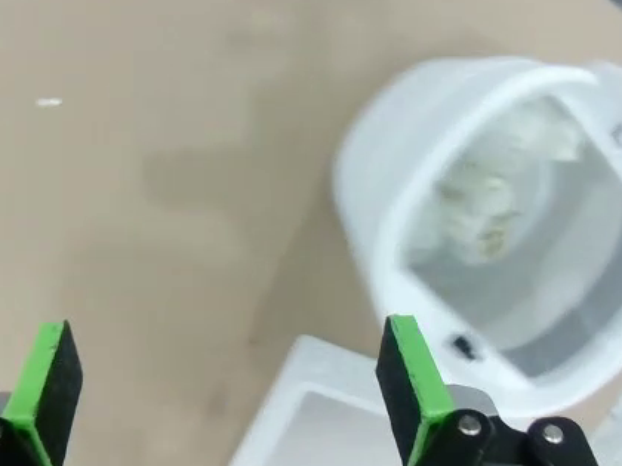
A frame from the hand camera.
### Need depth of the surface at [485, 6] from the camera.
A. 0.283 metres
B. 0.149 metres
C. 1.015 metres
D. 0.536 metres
A

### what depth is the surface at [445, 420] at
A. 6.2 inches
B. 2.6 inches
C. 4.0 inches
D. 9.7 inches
C

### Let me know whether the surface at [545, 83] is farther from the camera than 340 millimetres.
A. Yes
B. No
B

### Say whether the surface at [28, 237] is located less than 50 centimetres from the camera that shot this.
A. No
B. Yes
B

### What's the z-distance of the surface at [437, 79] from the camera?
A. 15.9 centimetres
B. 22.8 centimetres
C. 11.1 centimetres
B

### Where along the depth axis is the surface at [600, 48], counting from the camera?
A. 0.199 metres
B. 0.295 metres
B

